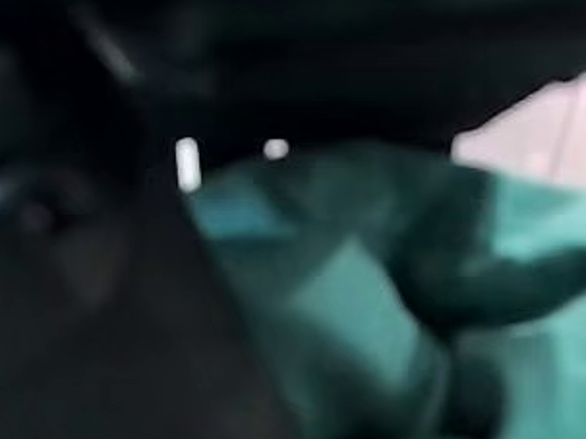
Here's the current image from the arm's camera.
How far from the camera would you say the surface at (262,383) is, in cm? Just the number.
7.0
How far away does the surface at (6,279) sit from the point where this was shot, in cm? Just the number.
5.9
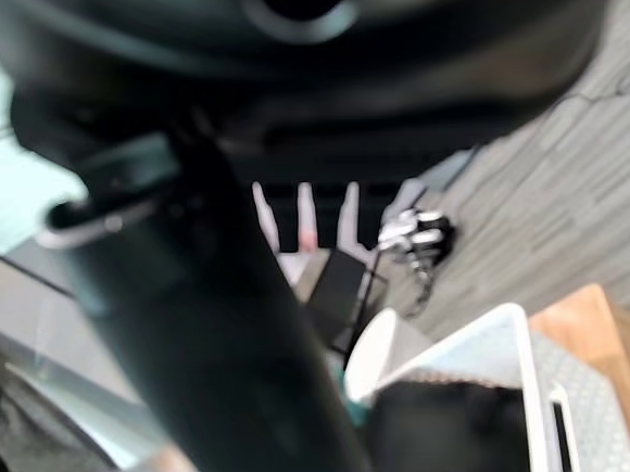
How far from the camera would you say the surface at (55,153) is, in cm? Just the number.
6.5
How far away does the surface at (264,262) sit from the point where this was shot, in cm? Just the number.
7.7
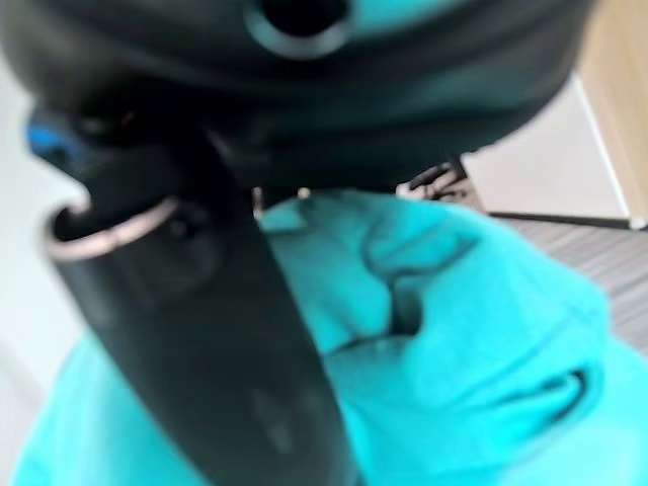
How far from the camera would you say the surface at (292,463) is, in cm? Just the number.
6.4
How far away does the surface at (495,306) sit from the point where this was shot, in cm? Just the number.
7.0
